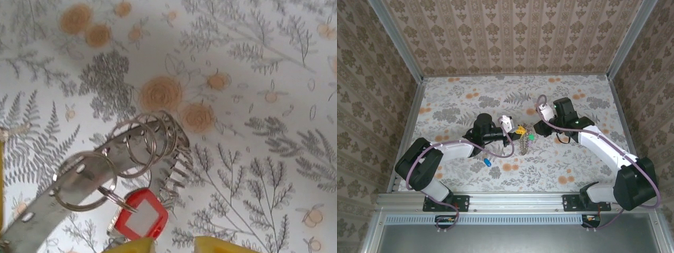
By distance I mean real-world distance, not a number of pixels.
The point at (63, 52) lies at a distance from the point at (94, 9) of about 60 mm.
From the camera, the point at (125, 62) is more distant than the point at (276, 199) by 80 mm.
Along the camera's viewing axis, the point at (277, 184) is 235 mm out.
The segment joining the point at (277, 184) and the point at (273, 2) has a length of 170 mm.
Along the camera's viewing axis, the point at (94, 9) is 347 mm out.
